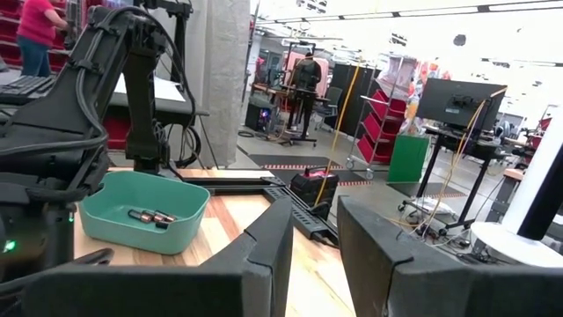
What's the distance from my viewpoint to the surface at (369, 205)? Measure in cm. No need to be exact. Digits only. 309
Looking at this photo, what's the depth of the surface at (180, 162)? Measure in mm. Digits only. 1508
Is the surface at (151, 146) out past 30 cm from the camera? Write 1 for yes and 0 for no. 1
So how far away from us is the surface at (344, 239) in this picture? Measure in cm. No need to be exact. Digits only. 9
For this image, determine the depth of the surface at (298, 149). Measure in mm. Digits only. 4605
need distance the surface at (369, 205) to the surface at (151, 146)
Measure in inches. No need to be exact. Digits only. 110
